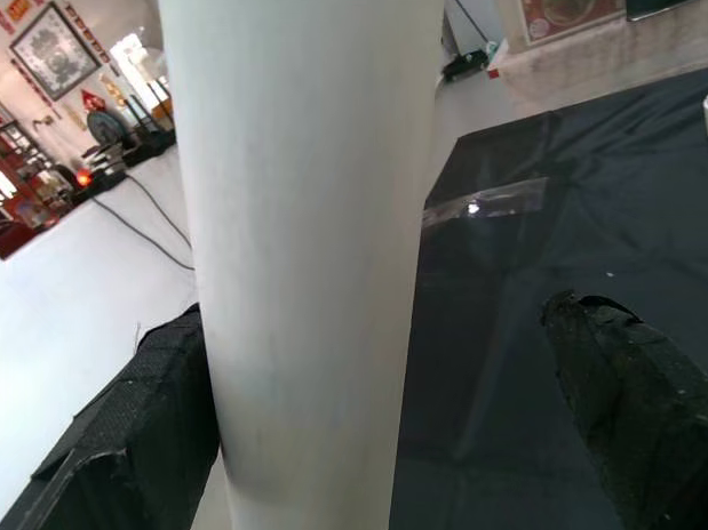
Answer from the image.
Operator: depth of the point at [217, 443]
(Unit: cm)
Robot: roughly 8.5 centimetres
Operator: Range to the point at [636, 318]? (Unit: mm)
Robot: roughly 83 millimetres
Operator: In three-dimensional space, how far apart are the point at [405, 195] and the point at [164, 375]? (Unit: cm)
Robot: roughly 4.5 centimetres
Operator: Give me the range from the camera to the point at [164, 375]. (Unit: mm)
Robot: roughly 70 millimetres
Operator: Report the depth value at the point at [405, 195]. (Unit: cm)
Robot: roughly 6.5 centimetres
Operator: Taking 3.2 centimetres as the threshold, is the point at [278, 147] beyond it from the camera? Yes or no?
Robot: yes
